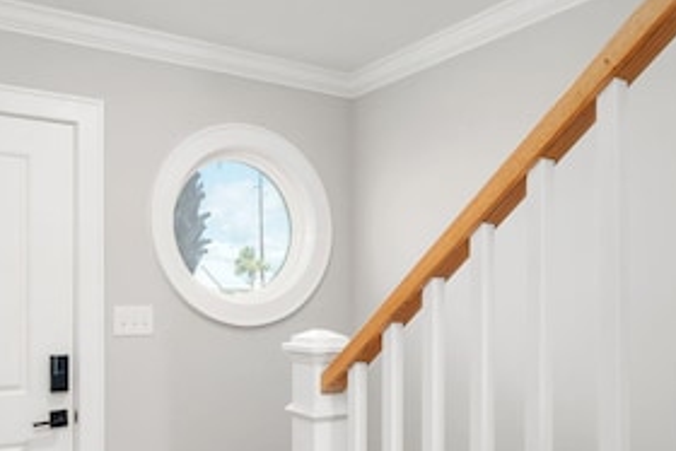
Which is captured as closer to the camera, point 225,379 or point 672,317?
point 672,317

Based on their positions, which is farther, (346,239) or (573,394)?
(346,239)

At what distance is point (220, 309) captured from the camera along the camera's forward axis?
2825mm

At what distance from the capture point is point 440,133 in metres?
2.87

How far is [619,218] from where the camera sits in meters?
1.00

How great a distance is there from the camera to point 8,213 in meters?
2.35

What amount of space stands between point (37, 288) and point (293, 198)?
1.25 meters

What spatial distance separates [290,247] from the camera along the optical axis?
317 centimetres

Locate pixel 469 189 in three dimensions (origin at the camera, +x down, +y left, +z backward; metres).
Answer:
(-0.13, -0.50, -2.70)

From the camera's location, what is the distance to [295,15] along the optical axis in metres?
2.64

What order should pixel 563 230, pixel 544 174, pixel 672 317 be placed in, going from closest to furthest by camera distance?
1. pixel 544 174
2. pixel 672 317
3. pixel 563 230

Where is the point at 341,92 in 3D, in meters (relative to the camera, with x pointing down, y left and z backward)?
(-0.62, 0.00, -3.31)

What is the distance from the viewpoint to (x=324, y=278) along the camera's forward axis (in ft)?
10.3

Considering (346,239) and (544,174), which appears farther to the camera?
(346,239)

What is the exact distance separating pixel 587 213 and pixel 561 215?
99 millimetres

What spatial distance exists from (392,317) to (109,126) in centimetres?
173

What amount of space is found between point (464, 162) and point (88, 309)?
1.58 meters

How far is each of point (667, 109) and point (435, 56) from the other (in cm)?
105

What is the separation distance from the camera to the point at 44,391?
2.36m

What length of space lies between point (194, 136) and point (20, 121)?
27.1 inches

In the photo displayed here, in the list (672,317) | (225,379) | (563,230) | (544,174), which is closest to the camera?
(544,174)

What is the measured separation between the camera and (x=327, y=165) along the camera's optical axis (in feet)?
10.6

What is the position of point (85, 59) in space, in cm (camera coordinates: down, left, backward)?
(-63, 98, -260)
